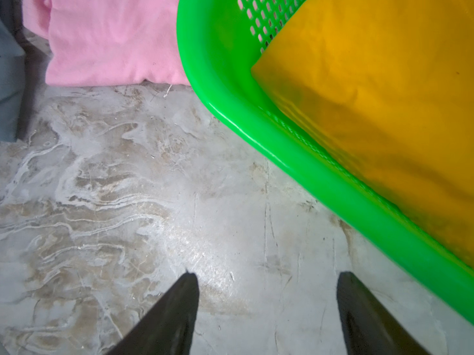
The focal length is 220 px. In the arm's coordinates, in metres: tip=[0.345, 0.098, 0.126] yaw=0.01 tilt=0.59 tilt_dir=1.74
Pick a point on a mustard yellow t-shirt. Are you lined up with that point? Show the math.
Mustard yellow t-shirt: at (423, 67)
Going straight down, the gripper lands at: (282, 232)
Offset right in the picture ~ 0.114 m
Offset up in the picture ~ 0.130 m
Picture right, in the arm's axes = (cos(yaw), sin(yaw)) = (cos(0.01), sin(0.01)) = (1.000, 0.010)
Picture up, in the arm's axes = (-sin(yaw), cos(yaw)) = (-0.010, 1.000)
Move = offset right * picture right + offset up * picture up = 0.114 * (1.000, 0.010) + 0.130 * (-0.010, 1.000) = (0.113, 0.131) m
New position = tip + move = (0.345, 0.098) + (0.113, 0.131) = (0.458, 0.229) m
Length of the move = sqrt(0.113**2 + 0.131**2) = 0.173 m
Lined up (within 0.02 m)? 0.173 >= 0.02, so no
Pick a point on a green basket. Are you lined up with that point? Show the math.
Green basket: at (237, 5)
Going straight down, the gripper lands at: (282, 232)
Offset right in the picture ~ -0.026 m
Offset up in the picture ~ 0.153 m
Picture right, in the arm's axes = (cos(yaw), sin(yaw)) = (cos(0.01), sin(0.01)) = (1.000, 0.010)
Picture up, in the arm's axes = (-sin(yaw), cos(yaw)) = (-0.010, 1.000)
Move = offset right * picture right + offset up * picture up = -0.026 * (1.000, 0.010) + 0.153 * (-0.010, 1.000) = (-0.028, 0.153) m
New position = tip + move = (0.345, 0.098) + (-0.028, 0.153) = (0.317, 0.251) m
Length of the move = sqrt((-0.028)**2 + 0.153**2) = 0.156 m
Lined up (within 0.02 m)? 0.156 >= 0.02, so no
